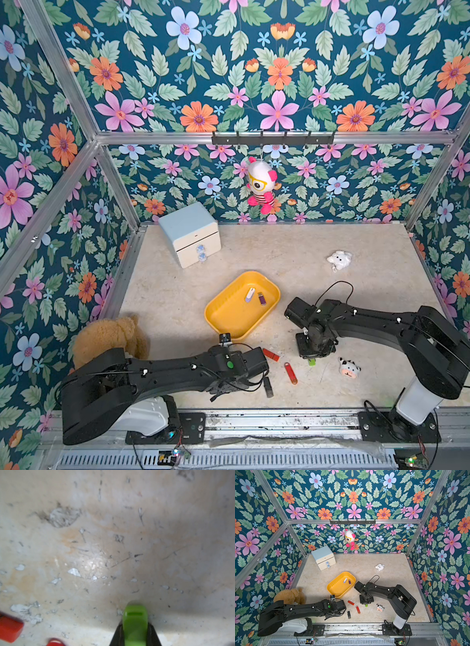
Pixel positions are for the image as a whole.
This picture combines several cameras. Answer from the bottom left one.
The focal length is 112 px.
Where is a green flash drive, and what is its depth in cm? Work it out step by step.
Position in the image: (135, 617)
Endpoints: (124, 633), (147, 633)
Size in pixels = 147 - 124 = 23 px
Physical size ≈ 1.6 cm
Distance = focal length · physical size / size in pixels = 112 · 1.6 / 23 = 7.8 cm
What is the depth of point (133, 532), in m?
0.06
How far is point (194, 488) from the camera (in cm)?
5.3
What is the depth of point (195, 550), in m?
0.07
